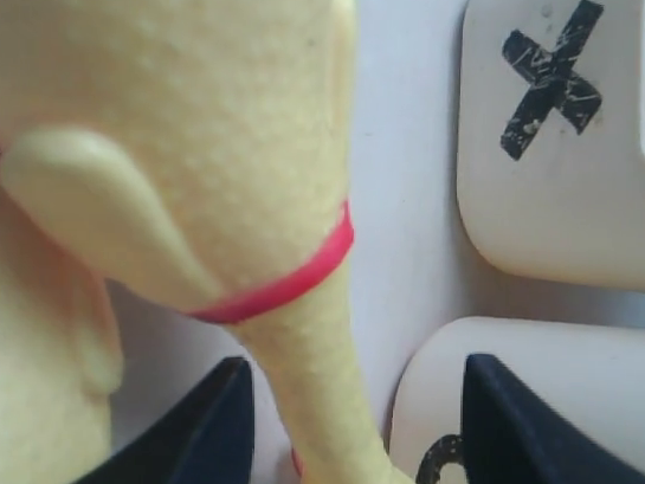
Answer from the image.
1. Horizontal alignment with the rubber chicken seen at <167, 118> requires moving which way, left or right?
I'm going with left.
2. How far is the rubber chicken seen at <167, 118> from where the picture was taken? In cm, please. No need to be exact.
It's about 9 cm away.
